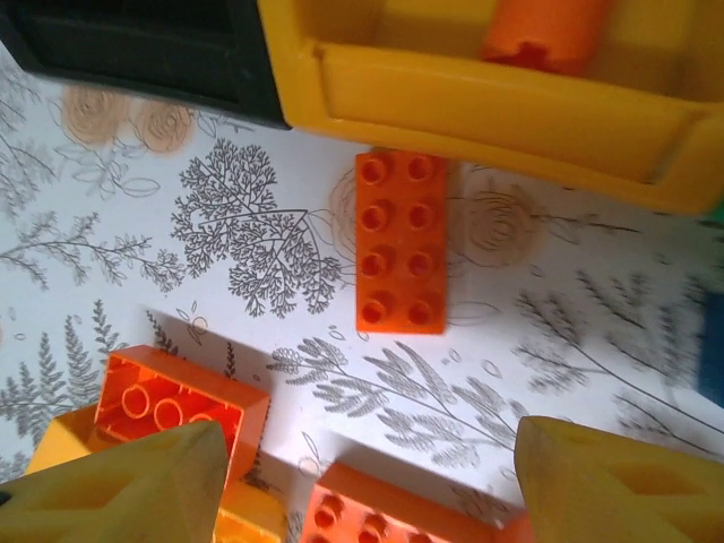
Would the flat red-orange brick at x=403, y=240 come within reach after the fingertips travel 4 cm straight toward it? Reply YES or NO.

NO

Should the gripper move down or up in the image to line up with the yellow-orange bin at x=485, y=113?

Up

Is the hand placed to the right of the yellow-orange bin at x=485, y=113? Reply YES or NO.

NO

